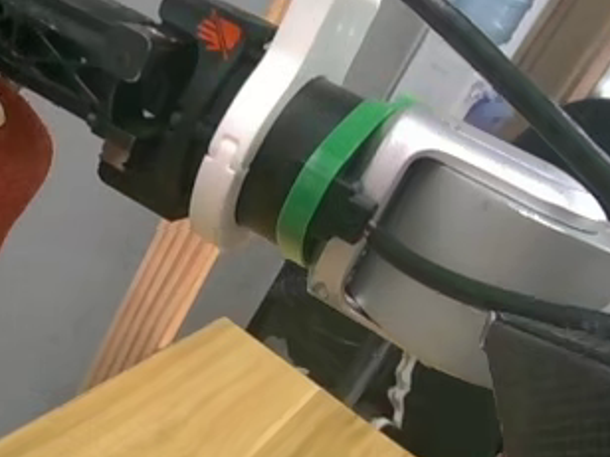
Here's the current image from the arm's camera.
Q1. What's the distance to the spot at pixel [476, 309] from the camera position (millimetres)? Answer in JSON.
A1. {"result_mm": 202}

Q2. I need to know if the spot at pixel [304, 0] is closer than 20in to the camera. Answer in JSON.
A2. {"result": true}

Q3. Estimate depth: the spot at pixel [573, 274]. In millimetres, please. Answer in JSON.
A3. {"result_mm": 198}

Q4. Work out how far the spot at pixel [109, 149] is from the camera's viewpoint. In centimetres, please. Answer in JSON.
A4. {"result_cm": 20.9}

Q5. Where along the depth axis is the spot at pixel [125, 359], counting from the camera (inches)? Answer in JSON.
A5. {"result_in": 20.2}

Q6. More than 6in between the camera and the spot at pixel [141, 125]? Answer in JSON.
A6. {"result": true}

